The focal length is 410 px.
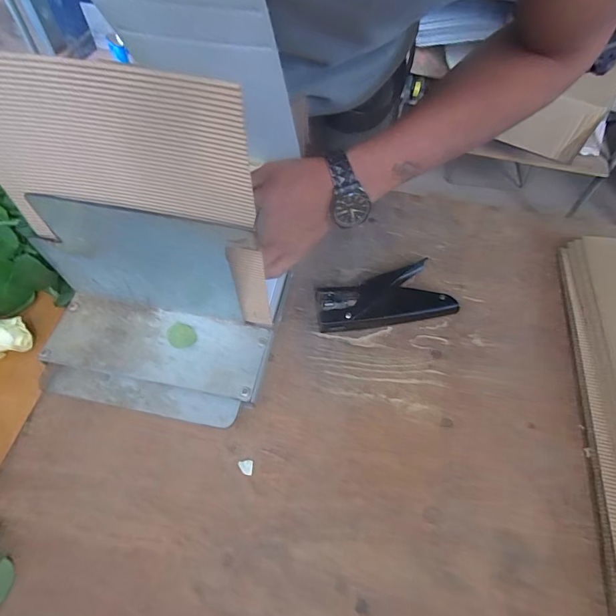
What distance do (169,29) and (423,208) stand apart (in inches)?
14.91

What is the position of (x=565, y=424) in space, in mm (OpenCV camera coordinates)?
(259, 117, 408)

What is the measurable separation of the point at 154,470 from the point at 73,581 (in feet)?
0.321

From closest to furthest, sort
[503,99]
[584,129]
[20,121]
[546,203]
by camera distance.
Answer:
[20,121], [503,99], [584,129], [546,203]

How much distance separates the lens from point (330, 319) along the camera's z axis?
44.0 cm

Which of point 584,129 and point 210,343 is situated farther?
point 584,129

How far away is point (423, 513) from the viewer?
0.360m

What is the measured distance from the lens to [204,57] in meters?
0.297

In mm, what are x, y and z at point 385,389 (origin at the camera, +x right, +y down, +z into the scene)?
(81, 84, 421)

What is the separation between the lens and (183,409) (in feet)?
1.273

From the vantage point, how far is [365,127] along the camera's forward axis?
499 mm

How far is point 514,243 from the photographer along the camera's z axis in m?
0.526

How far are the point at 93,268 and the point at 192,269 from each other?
4.23 inches

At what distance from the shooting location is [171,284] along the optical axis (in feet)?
1.264

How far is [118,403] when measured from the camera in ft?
1.279

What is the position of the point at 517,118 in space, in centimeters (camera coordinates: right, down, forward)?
(19.3, -17.5, 37.5)

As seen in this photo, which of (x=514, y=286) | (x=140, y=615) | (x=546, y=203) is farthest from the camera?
(x=546, y=203)

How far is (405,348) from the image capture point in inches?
17.47

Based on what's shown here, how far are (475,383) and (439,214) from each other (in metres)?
0.237

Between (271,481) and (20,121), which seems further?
(271,481)

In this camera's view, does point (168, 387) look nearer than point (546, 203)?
Yes

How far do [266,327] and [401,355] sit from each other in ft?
0.486

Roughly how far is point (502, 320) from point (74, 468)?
18.35 inches
